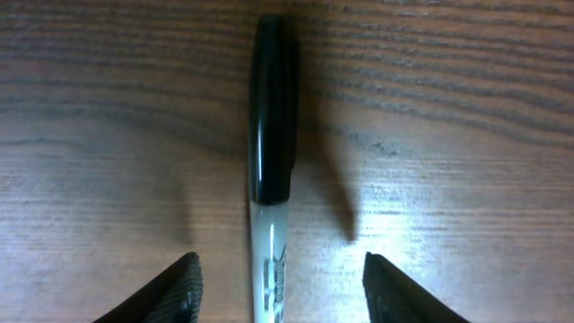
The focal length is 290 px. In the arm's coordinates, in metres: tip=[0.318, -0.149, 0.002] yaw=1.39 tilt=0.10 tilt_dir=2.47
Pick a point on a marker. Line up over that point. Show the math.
Marker: pixel (273, 91)
Going straight down, the gripper lands at: (283, 264)
Offset right in the image ≈ -0.003 m
Offset up in the image ≈ 0.056 m
Image right, in the arm's axes = (cos(yaw), sin(yaw)) = (cos(1.39), sin(1.39)) = (0.180, 0.984)
Image up, in the arm's axes = (-sin(yaw), cos(yaw)) = (-0.984, 0.180)
Move = offset right × image right + offset up × image up = -0.003 × (0.180, 0.984) + 0.056 × (-0.984, 0.180) = (-0.056, 0.007) m
New position = tip + move = (0.318, -0.149) + (-0.056, 0.007) = (0.262, -0.142) m
Length of the move = √((-0.056)² + 0.007²) = 0.056 m
Lined up already (within 0.02 m)? 0.056 ≥ 0.02, so no
